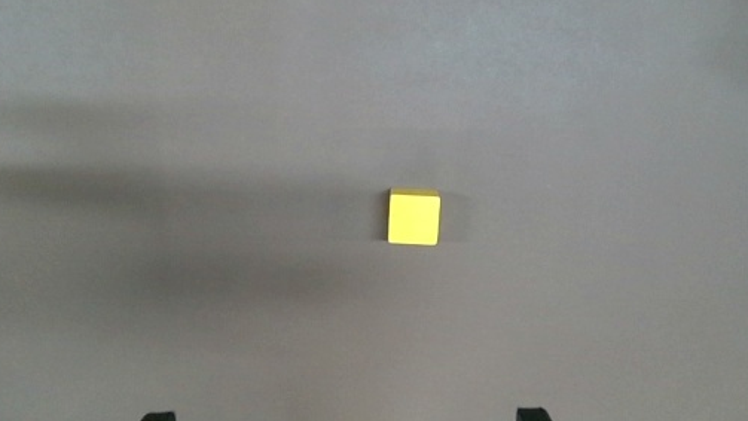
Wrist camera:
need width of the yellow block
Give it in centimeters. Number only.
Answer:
4.8
